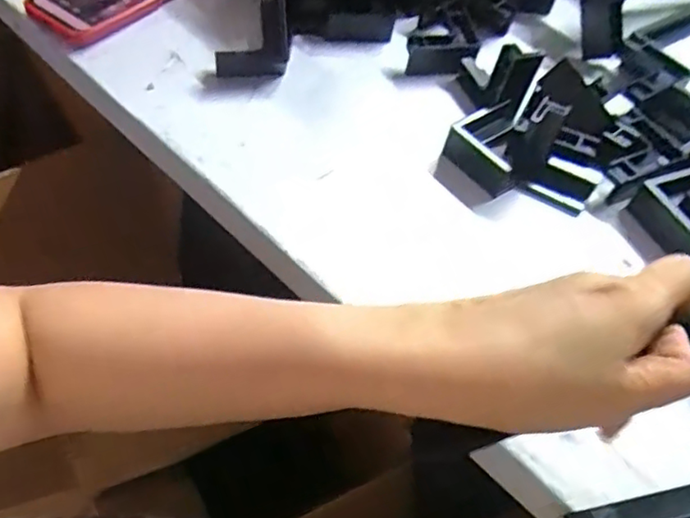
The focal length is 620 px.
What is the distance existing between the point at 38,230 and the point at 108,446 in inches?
10.21

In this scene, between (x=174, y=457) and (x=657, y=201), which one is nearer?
(x=657, y=201)

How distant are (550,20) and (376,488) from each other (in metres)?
0.503

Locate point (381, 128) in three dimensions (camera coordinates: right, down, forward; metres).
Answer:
(0.027, -0.104, 0.515)

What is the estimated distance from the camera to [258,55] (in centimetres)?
49.3

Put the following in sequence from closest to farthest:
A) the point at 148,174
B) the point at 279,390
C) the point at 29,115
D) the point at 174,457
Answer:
1. the point at 279,390
2. the point at 148,174
3. the point at 174,457
4. the point at 29,115

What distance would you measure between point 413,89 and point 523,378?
331 millimetres

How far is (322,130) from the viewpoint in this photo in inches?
19.71

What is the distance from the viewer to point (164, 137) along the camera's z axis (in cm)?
45.0

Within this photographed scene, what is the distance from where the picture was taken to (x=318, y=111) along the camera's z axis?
0.502 meters

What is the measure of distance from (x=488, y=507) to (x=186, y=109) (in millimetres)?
602

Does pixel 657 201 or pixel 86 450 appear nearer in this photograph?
pixel 657 201

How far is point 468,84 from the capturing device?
52.2 centimetres

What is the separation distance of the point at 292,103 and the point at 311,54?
0.202 ft

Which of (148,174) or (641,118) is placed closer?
(641,118)

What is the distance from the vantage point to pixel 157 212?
26.32 inches

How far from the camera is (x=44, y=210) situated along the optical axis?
0.604m

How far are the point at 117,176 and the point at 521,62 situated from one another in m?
0.383

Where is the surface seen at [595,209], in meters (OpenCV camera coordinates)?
(0.169, -0.032, 0.452)

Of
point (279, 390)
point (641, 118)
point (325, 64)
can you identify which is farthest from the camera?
point (325, 64)

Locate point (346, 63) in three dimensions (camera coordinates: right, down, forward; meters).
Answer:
(-0.001, -0.161, 0.533)

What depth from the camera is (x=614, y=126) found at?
18.29 inches

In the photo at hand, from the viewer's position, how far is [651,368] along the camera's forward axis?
10.06 inches
